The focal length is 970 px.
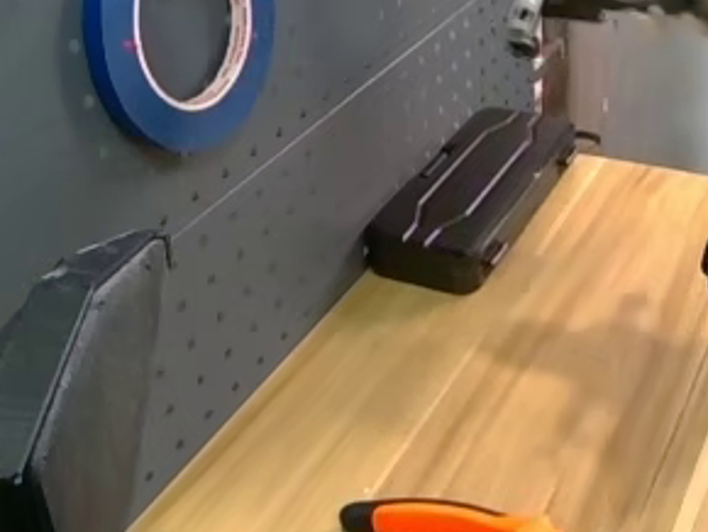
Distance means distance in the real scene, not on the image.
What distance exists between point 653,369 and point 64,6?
35.8 cm

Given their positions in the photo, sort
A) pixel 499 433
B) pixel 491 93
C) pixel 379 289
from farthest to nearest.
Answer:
1. pixel 491 93
2. pixel 379 289
3. pixel 499 433

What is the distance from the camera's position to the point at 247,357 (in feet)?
1.776

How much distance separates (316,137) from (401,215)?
0.336 feet

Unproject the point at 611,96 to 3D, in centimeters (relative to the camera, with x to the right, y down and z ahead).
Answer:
(31.8, -21.2, 118.2)

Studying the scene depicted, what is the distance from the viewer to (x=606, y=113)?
121.9 centimetres

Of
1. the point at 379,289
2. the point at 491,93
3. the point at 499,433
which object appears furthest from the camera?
the point at 491,93

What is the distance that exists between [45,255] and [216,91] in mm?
115

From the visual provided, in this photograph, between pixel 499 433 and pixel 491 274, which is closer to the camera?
pixel 499 433

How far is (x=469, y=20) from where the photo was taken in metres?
0.716

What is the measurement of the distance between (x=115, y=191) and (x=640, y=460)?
0.284 meters

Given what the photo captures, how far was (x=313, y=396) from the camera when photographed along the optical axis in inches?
21.50

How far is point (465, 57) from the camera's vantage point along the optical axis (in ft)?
2.362

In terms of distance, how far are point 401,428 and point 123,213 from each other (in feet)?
0.620

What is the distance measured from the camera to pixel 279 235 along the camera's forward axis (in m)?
0.545

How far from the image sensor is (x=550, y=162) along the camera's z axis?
69.8 centimetres

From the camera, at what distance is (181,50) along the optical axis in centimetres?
43.9

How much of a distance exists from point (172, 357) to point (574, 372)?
0.725 feet

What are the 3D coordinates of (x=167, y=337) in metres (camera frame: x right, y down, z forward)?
(-0.092, 0.035, 0.475)

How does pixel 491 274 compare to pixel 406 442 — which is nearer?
pixel 406 442

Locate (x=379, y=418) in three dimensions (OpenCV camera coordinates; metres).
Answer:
(0.013, 0.082, 0.525)

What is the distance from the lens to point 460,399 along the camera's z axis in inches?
20.91

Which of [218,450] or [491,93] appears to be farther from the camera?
[491,93]
